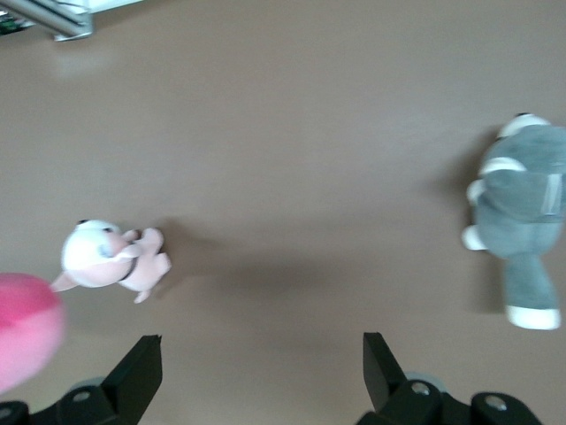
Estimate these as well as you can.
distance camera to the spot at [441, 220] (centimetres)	55.1
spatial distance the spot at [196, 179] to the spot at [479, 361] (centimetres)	58.9
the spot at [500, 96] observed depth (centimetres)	50.7
